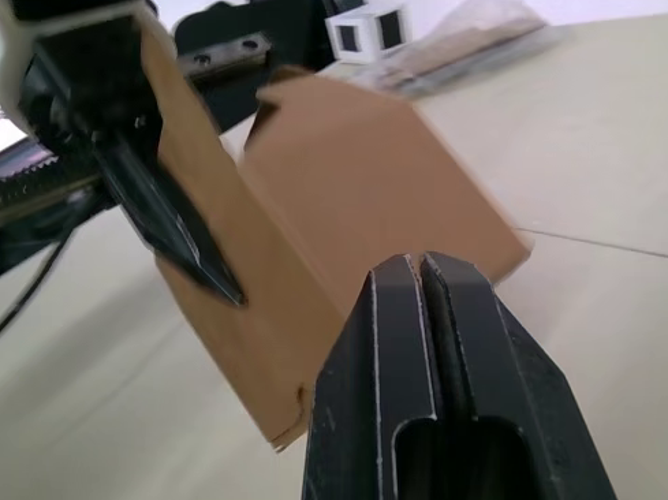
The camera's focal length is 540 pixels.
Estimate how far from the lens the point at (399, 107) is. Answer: 19.1 centimeters
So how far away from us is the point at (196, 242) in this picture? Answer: 15.5 centimeters
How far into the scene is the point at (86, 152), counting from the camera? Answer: 20.0 centimeters
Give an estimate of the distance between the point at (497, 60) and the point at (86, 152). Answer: 50.2 centimeters
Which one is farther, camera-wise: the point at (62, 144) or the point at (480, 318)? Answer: the point at (62, 144)
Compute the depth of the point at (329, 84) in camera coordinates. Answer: 19.2 centimeters
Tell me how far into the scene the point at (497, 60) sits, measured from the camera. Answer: 58.6 centimeters
